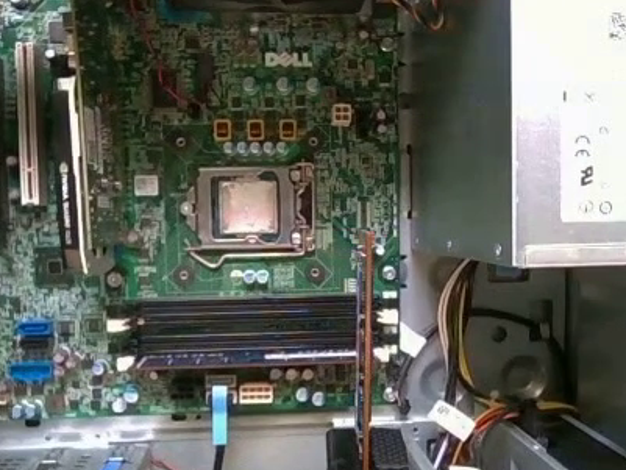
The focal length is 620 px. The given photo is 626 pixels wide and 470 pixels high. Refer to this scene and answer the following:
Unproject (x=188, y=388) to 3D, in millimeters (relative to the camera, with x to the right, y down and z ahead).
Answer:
(-70, 86, 343)

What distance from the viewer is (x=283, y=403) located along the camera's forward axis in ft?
1.18

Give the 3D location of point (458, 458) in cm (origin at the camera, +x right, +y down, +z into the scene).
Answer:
(8.4, 12.9, 34.9)

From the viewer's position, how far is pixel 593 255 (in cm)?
22.4

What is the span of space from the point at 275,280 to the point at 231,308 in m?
0.03

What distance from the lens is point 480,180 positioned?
0.834 ft

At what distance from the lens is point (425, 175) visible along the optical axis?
33.8 cm

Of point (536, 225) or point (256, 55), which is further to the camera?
point (256, 55)

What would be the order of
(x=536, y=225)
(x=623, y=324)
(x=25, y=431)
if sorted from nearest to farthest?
(x=536, y=225) < (x=623, y=324) < (x=25, y=431)

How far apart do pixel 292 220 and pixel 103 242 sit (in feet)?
0.35

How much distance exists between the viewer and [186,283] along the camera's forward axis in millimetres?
353

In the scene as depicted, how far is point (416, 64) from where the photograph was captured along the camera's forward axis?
1.167 feet

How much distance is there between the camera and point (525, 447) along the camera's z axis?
0.30 m

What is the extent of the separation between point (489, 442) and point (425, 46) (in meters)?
0.22

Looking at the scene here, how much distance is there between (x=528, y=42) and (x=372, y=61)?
0.486 feet

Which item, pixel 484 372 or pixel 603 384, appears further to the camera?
pixel 484 372

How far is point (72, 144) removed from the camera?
27.8cm

